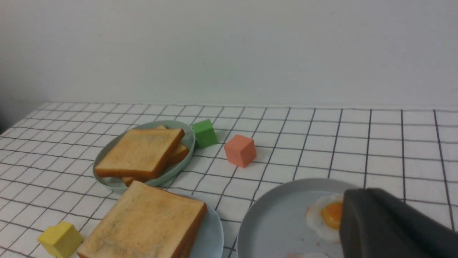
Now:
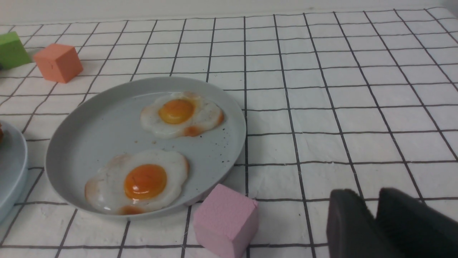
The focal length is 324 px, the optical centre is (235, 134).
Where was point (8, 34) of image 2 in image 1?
[204, 122]
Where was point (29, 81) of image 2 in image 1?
[217, 161]
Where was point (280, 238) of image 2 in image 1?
out of view
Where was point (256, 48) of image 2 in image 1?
[415, 151]
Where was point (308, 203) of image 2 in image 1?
out of view
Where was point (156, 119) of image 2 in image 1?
[320, 221]
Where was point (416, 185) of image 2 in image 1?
out of view
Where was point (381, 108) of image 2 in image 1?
out of view
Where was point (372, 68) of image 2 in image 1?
out of view
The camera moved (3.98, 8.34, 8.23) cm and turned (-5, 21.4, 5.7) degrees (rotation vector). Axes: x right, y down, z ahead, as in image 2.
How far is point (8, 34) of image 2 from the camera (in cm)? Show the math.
Same point in image 1: (204, 122)
Lens distortion: small
Corrected for the turn = (204, 122) rotated by (5, -21.4, -5.7) degrees = (67, 100)
Disparity in y = 100 - 34 = 66 px
Pixels from centre = 100 - 134 = -34 px
Depth = (focal length · move down - pixels from centre · move ahead) / disparity = (324 · 8.34 - (-34) · 8.23) / 66 = (2702.16 - (-279.82)) / 66 = 2981.98 / 66 = 45.2 cm
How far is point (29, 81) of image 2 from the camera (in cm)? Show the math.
Same point in image 1: (217, 161)
Lens distortion: small
Corrected for the turn = (217, 161) rotated by (5, -21.4, -5.7) degrees = (89, 142)
Disparity in y = 142 - 81 = 61 px
Pixels from centre = 142 - 134 = 8 px
Depth = (focal length · move down - pixels from centre · move ahead) / disparity = (324 · 8.34 - 8 · 8.23) / 61 = (2702.16 - 65.84) / 61 = 2636.32 / 61 = 43.2 cm
